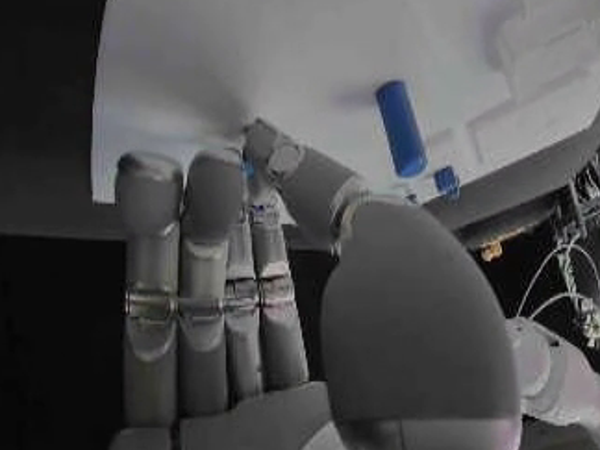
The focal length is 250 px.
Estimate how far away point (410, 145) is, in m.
0.11
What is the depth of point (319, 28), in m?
0.09
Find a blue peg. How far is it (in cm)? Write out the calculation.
Position in the image: (400, 130)
Endpoints: (389, 83), (414, 176)
Apparent size = sqrt((414 - 389)**2 + (176 - 83)**2) = 96 px
True size ~ 4.1 cm
Distance = focal length * true size / apparent size = 250 * 4.1 / 96 = 10.7 cm
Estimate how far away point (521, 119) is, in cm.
15.8
